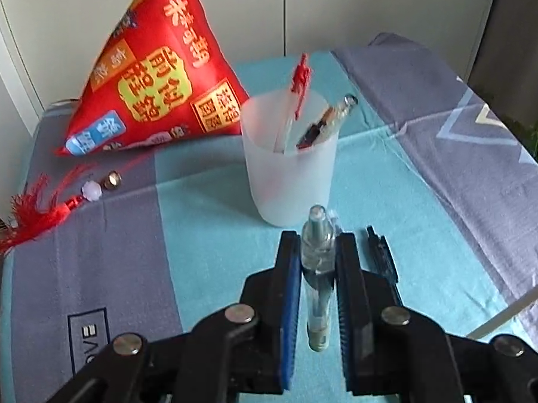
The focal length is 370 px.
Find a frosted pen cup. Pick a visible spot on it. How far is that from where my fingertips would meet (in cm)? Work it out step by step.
Where the fingertips would meet: pixel (322, 246), depth ≈ 13.1 cm
Frosted pen cup: pixel (289, 183), depth ≈ 26.8 cm
Ahead = object depth - fingertip depth = 26.8 - 13.1 = 13.7 cm
Right of the fingertips ≈ -2.4 cm
Down from the fingertips ≈ -1.1 cm
Straight-line distance = √(ahead² + right² + down²) = √(13.7² + (-2.4)² + (-1.1)²) = 14.0 cm
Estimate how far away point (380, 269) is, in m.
0.280
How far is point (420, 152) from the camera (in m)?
0.379
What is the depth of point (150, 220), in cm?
29.9
